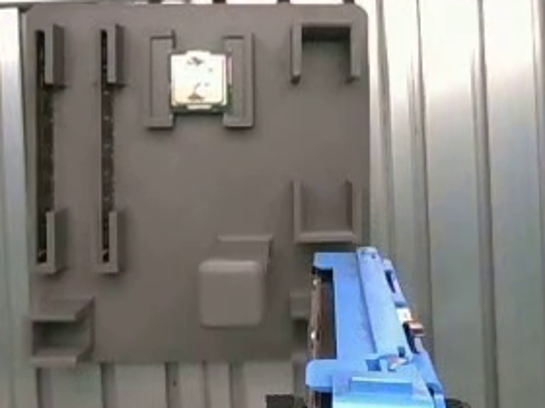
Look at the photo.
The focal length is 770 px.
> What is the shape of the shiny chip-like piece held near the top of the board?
Roughly square
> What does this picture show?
A grey fixture board with raised holders, one of them holding a silver chip-like square, sits on a ridged metal surface with a blue device at the lower right.
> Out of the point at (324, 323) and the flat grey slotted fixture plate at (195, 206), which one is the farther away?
flat grey slotted fixture plate
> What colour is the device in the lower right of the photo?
Blue
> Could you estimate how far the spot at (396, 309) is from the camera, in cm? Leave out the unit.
19.0
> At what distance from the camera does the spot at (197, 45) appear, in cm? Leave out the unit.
45.6
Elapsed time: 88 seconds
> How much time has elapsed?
The elapsed time is 88 seconds.
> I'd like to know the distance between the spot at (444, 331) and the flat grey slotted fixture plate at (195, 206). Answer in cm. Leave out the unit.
17.2
